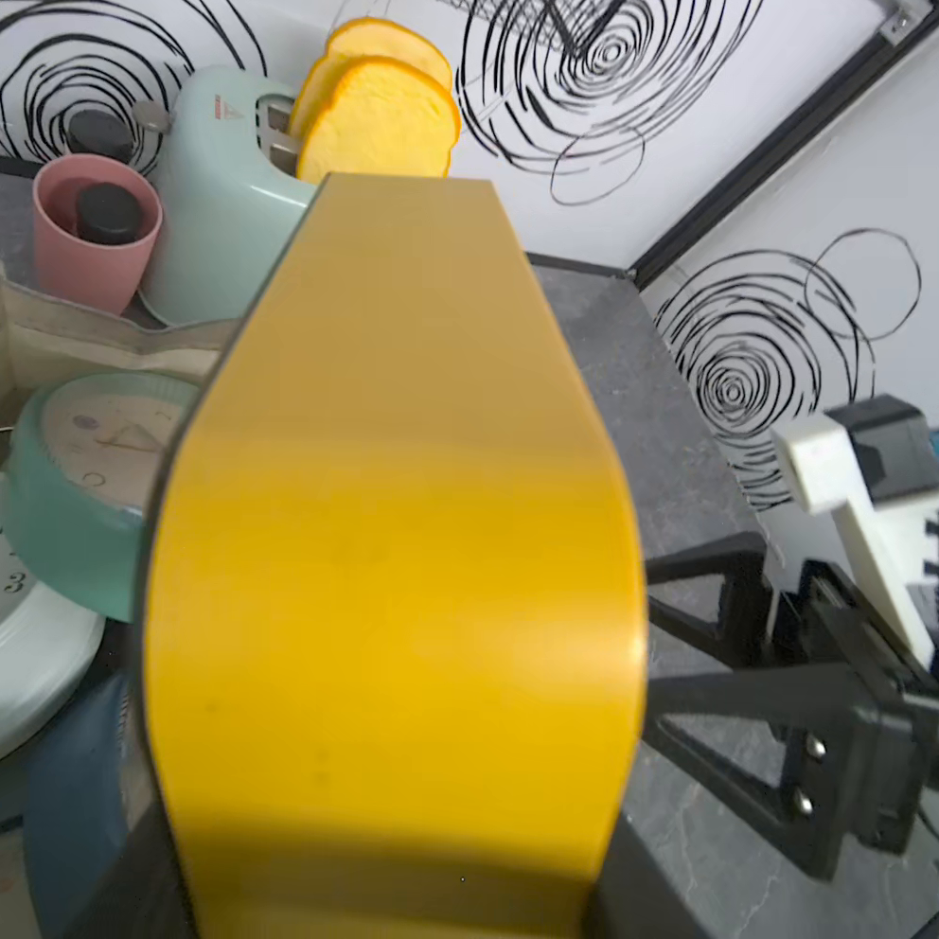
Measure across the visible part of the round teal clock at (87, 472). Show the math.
Physical size ~ 8.4 cm
Endpoints: (54, 589), (117, 372)
Size in the image = sqrt((117 - 54)**2 + (589 - 372)**2) = 226 px
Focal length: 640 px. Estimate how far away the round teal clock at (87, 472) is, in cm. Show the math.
Distance = focal length * physical size / size in the image = 640 * 8.4 / 226 = 23.8 cm
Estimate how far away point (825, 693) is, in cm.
21.5
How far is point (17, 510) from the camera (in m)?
0.229
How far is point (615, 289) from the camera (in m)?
0.891
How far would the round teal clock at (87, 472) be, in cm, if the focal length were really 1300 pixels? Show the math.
Distance = focal length * physical size / size in the image = 1300 * 8.4 / 226 = 48.3 cm
